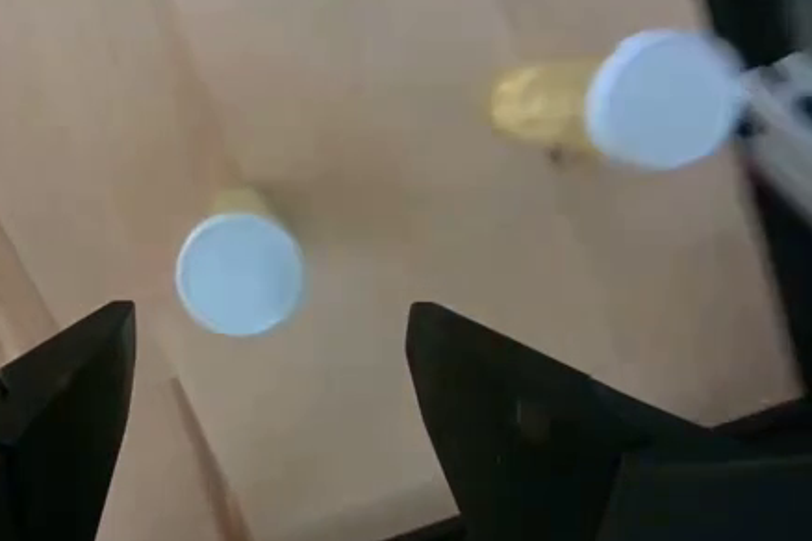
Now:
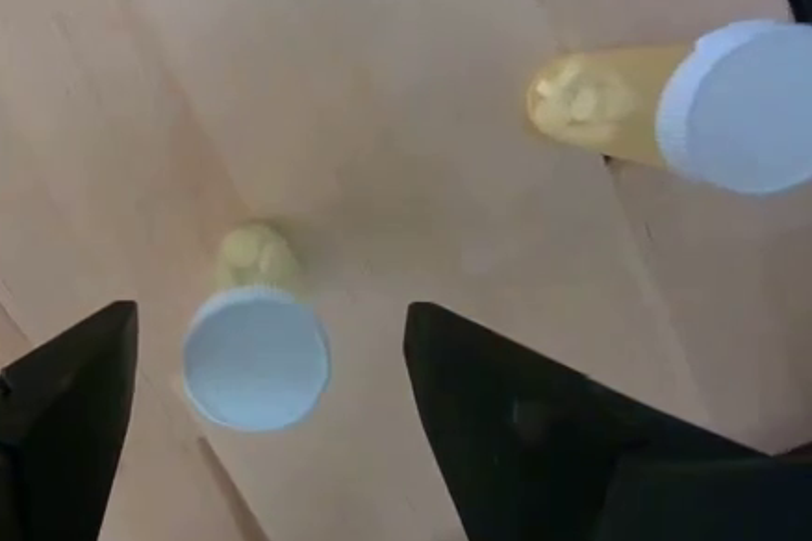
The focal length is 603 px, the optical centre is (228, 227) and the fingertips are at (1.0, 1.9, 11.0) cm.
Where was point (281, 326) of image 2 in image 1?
[263, 245]
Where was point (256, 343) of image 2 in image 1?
[243, 257]
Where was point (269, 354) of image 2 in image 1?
[253, 267]
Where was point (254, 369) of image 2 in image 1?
[239, 279]
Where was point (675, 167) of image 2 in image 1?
[599, 149]
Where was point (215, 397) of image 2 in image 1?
[203, 299]
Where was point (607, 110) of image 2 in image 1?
[554, 110]
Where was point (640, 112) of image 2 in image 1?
[576, 104]
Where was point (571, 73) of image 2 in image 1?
[529, 78]
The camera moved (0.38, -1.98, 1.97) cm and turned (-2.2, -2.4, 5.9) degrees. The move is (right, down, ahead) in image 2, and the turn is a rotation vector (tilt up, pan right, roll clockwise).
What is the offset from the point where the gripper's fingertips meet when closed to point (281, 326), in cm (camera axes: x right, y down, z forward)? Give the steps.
In image 1: (263, 245)
Lens distortion: small
Without the rotation = (263, 245) rotated by (2.2, 2.4, -5.9) degrees = (289, 217)
Shift in y = 217 - 326 = -109 px
Pixels from centre = 217 - 227 = -10 px
Depth = (focal length · move down - pixels from centre · move ahead) / shift = (603 · (-1.98) - (-10) · 1.97) / (-109) = (-1193.94 - (-19.7)) / (-109) = -1174.24 / (-109) = 10.8 cm
Right of the camera = (x - centre x) · depth / focal length = (281 - 228) · 10.8 / 603 = 0.9 cm
Down from the camera = (y - centre y) · depth / focal length = (326 - 227) · 10.8 / 603 = 1.8 cm
Offset = (right, down, depth) - fingertips = (0.9, 1.8, 10.8) - (1.0, 1.9, 11.0) = (-0.1, -0.1, -0.2) cm
Between the fingers? yes
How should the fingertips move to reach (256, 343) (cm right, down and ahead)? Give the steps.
In image 1: (243, 257)
Lens distortion: small
Without the rotation = (243, 257) rotated by (2.2, 2.4, -5.9) degrees = (270, 231)
Shift in y = 231 - 343 = -112 px
Pixels from centre = 231 - 227 = 4 px
Depth = (focal length · move down - pixels from centre · move ahead) / shift = (603 · (-1.98) - 4 · 1.97) / (-112) = (-1193.94 - 7.88) / (-112) = -1201.82 / (-112) = 10.7 cm
Right of the camera = (x - centre x) · depth / focal length = (256 - 228) · 10.7 / 603 = 0.5 cm
Down from the camera = (y - centre y) · depth / focal length = (343 - 227) · 10.7 / 603 = 2.1 cm
Offset = (right, down, depth) - fingertips = (0.5, 2.1, 10.7) - (1.0, 1.9, 11.0) = (-0.5, 0.2, -0.3) cm
Between the fingers? yes
